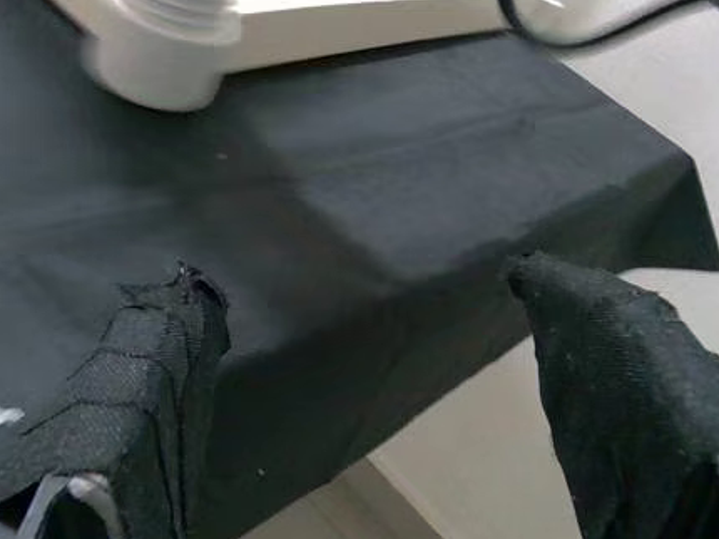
Say the depth of point (591, 504). Roughly is fine. 0.08 meters
Determine whether point (579, 365) or point (430, 74) is closer to the camera. point (579, 365)
Point (161, 109) and point (380, 81): which is further from the camera? point (380, 81)
